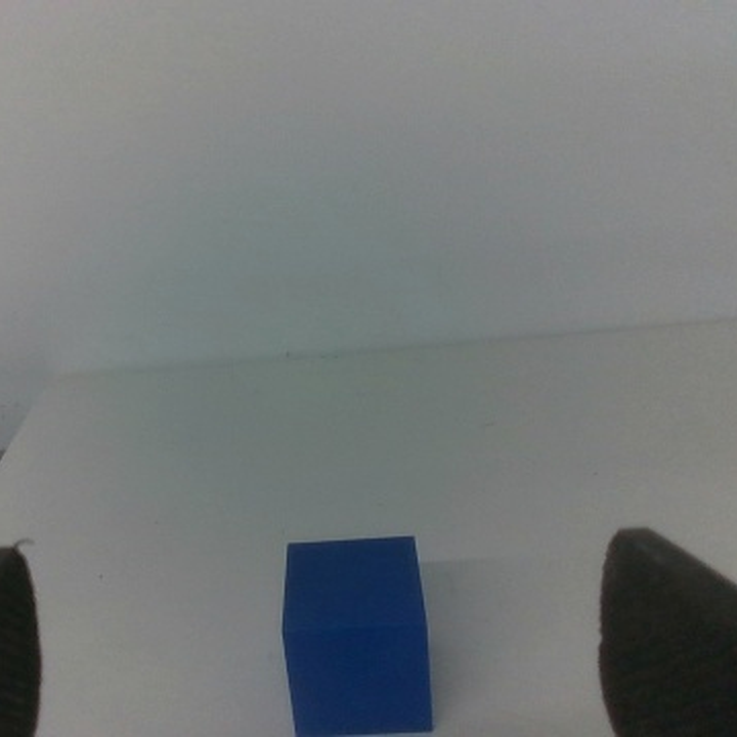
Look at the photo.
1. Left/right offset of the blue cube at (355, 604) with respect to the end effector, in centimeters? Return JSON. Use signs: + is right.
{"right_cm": 1.9}
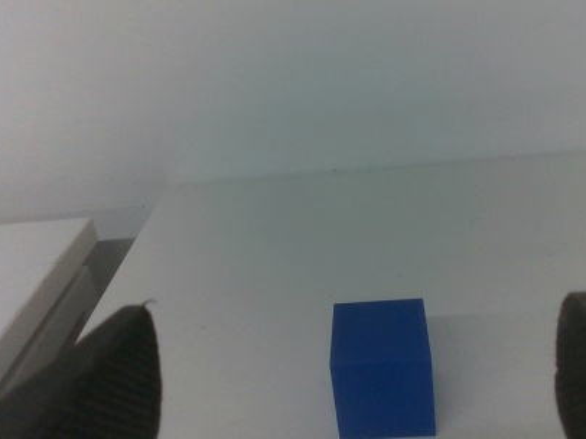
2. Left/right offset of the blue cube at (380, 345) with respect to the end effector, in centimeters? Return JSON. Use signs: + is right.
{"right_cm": 1.8}
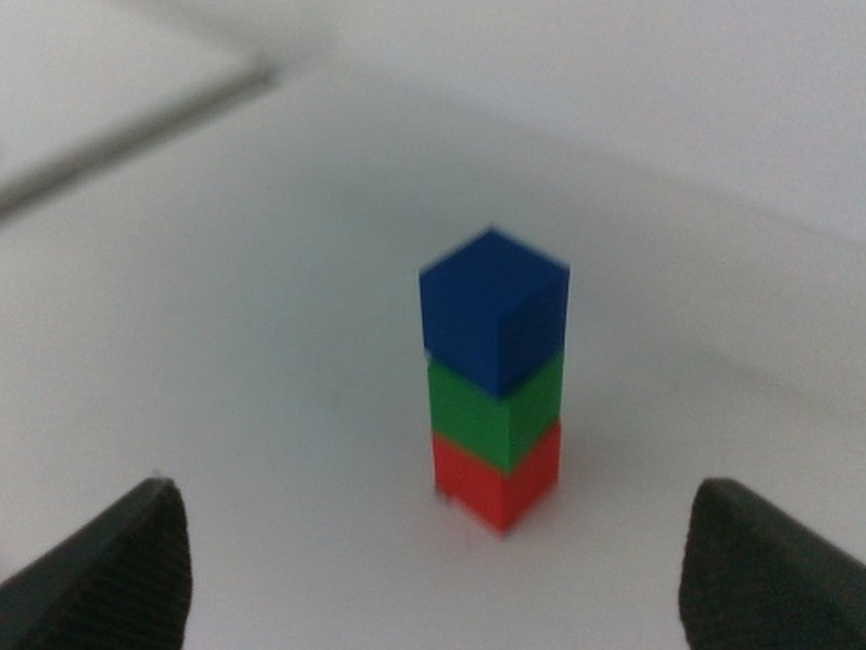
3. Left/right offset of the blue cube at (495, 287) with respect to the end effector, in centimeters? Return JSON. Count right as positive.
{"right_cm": 3.7}
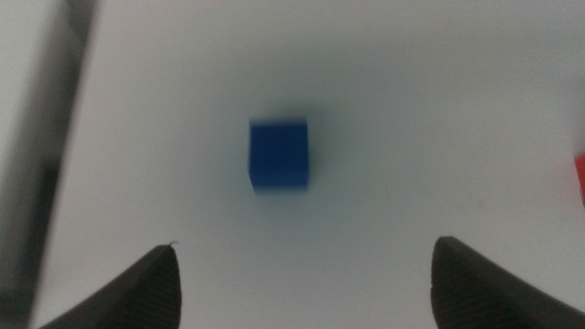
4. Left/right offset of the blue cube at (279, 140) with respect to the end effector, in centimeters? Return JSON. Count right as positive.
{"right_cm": -1.4}
